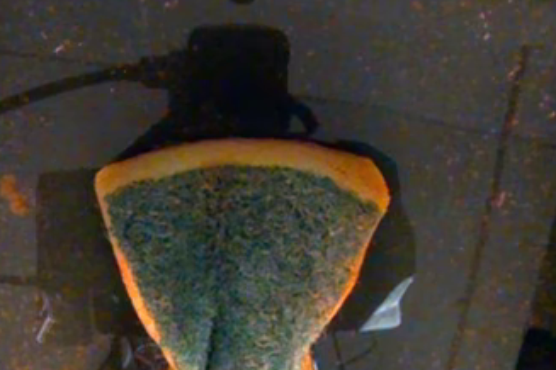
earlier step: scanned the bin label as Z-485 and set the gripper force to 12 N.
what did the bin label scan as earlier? the bin label scanned as Z-485.
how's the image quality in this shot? it's dim and rather blurry, with coloured speckles over the dark areas.
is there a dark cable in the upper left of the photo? yes, there is
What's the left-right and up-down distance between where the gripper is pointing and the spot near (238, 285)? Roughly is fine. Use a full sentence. Pointing the fingers straight at the spot near (238, 285) calls for a shift of 0.00 meters to the left and 0.01 meters up.
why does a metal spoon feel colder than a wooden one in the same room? metal conducts heat away from your hand faster than wood does.
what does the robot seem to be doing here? it's hard to tell, but the camera seems to be looking down over a dark surface with a fan-shaped, orange-edged thing in front of it.
